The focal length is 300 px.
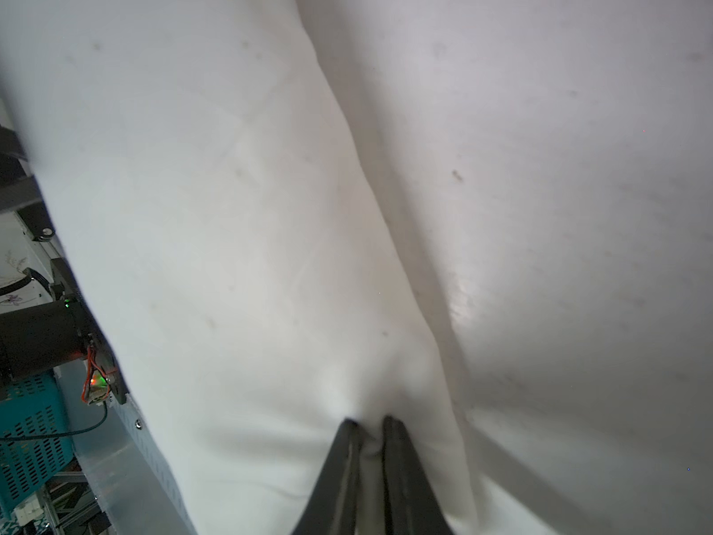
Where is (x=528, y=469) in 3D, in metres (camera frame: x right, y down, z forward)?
(0.050, 0.055, 0.086)

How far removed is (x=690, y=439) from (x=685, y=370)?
16mm

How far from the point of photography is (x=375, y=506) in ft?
0.250

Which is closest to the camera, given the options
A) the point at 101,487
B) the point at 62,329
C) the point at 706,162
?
the point at 706,162

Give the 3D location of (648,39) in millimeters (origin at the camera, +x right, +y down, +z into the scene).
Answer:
(52, -38, 51)

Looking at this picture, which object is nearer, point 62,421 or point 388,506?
point 388,506

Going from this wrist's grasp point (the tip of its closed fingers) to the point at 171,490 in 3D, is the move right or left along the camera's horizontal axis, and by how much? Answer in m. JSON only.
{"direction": "left", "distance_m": 0.179}

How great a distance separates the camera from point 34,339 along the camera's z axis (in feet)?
0.991

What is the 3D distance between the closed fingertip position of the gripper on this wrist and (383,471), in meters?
0.018

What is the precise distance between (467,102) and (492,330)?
0.055m

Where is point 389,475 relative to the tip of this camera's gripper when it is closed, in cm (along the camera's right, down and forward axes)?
(0.5, -0.3, -2.3)

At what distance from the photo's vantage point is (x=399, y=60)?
0.237 feet

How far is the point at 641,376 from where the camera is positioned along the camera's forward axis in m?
0.065

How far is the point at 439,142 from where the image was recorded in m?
0.073

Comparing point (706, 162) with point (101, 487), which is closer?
point (706, 162)

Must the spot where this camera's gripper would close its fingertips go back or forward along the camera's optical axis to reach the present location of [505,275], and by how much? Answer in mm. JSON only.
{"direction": "back", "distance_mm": 21}

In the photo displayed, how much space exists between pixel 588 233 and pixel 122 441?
49.9cm

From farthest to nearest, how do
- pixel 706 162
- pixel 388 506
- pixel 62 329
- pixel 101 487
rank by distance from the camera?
pixel 101 487, pixel 62 329, pixel 388 506, pixel 706 162

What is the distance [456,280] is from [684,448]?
59 millimetres

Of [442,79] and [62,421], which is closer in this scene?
[442,79]

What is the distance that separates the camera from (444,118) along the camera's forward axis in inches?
2.78

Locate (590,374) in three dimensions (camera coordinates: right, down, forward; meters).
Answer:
(0.056, 0.024, 0.071)

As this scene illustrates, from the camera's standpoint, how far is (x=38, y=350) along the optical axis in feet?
0.999

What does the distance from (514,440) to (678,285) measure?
0.055 m

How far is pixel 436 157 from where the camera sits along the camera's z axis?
0.074 m

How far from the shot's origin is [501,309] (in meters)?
0.079

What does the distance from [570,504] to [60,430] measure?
2.782 feet
